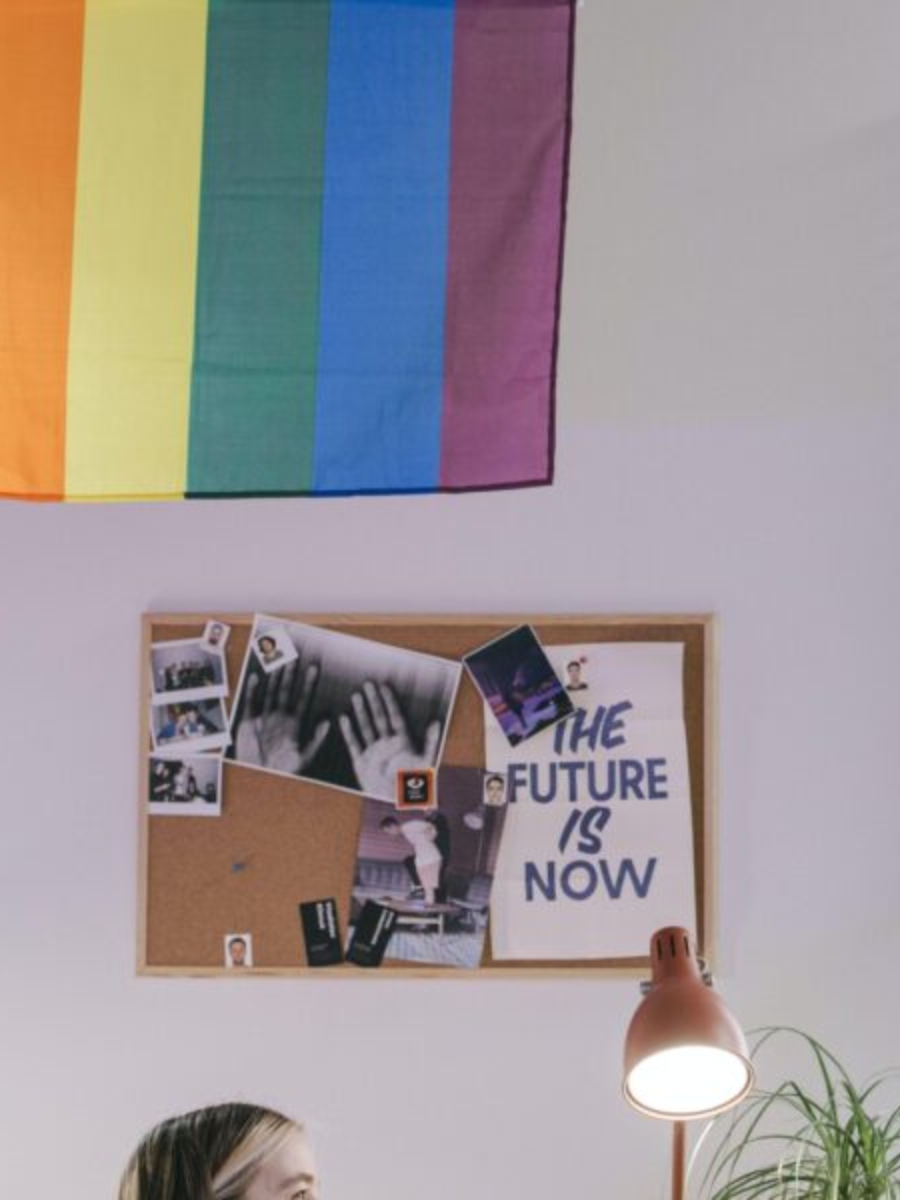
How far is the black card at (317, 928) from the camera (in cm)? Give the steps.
Edges: (316, 899), (326, 967)
Real size ≈ 10.7 cm
Size in the image = √((326 − 316)² + (967 − 899)²) = 69 px
Focal length ≈ 1640 px
Depth = focal length × real size / size in the image = 1640 × 10.7 / 69 = 254.3 cm
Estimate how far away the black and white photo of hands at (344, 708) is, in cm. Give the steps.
Edges: (239, 683), (446, 737)
Real size ≈ 33.4 cm
Size in the image = √((446 − 239)² + (737 − 683)²) = 214 px
Depth = focal length × real size / size in the image = 1640 × 33.4 / 214 = 256.0 cm
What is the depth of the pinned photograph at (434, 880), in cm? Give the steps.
Edges: (444, 766), (444, 967)
Real size ≈ 31.1 cm
Size in the image = 967 − 766 = 201 px
Depth = focal length × real size / size in the image = 1640 × 31.1 / 201 = 253.8 cm
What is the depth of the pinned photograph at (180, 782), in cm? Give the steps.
Edges: (146, 786), (222, 786)
Real size ≈ 11.8 cm
Size in the image = 222 − 146 = 76 px
Depth = focal length × real size / size in the image = 1640 × 11.8 / 76 = 254.6 cm
